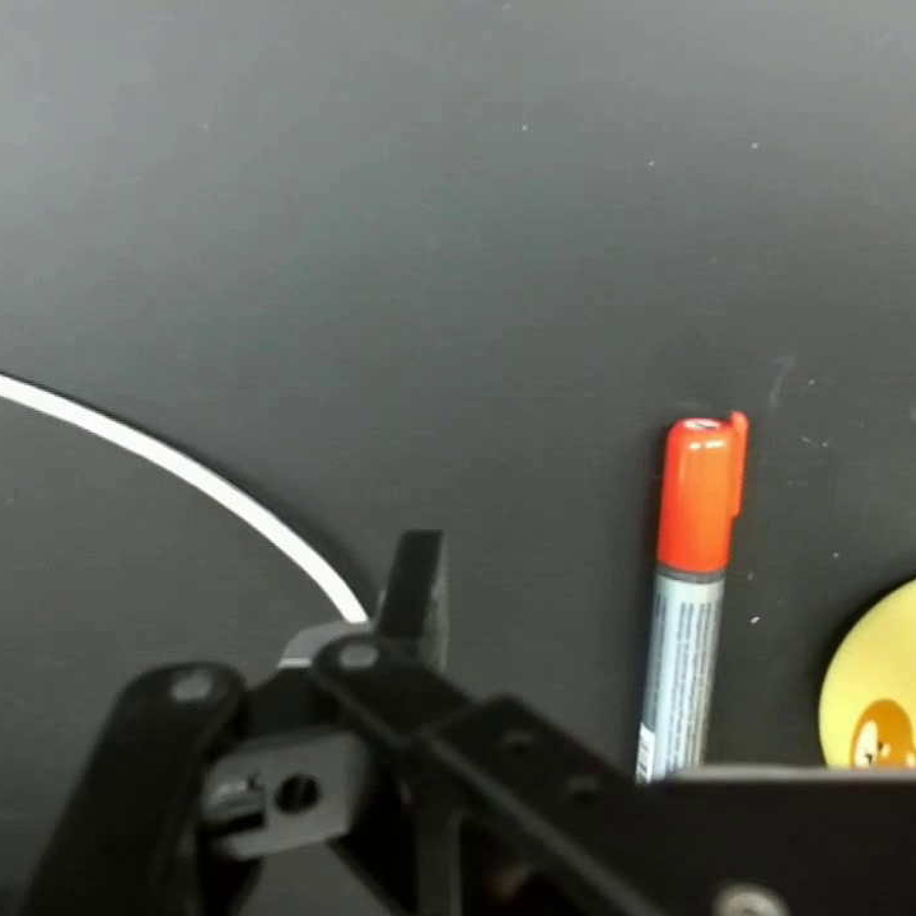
### Measure longest side of the red cap at (701, 498). A rough figure will do.
39mm

### What's the actual width across the red cap at (701, 498)? A rough figure will do.
20mm

